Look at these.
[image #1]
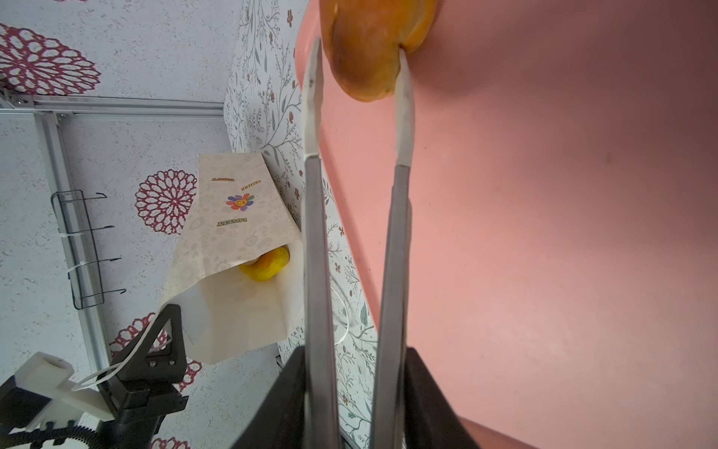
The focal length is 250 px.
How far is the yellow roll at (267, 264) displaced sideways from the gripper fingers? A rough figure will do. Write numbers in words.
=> Fifteen centimetres left
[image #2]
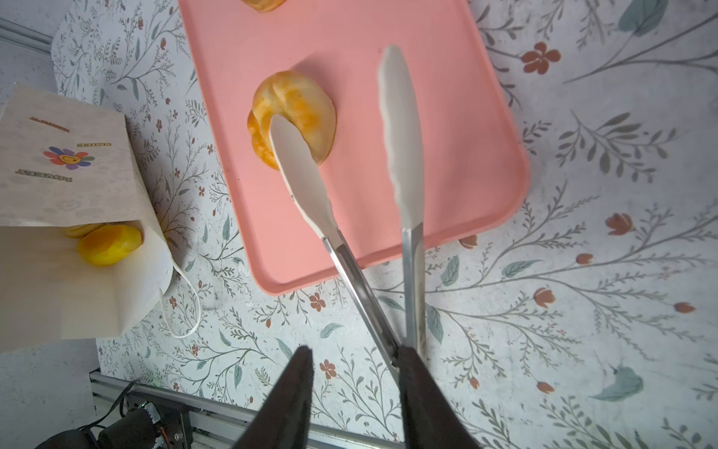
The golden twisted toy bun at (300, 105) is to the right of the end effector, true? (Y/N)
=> N
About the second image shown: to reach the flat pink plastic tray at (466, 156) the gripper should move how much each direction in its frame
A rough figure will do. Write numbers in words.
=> Eight centimetres right / four centimetres up / twelve centimetres forward
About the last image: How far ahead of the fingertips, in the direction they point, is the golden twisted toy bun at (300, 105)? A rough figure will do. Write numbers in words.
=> Fifteen centimetres
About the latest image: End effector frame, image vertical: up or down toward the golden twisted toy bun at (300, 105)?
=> Up
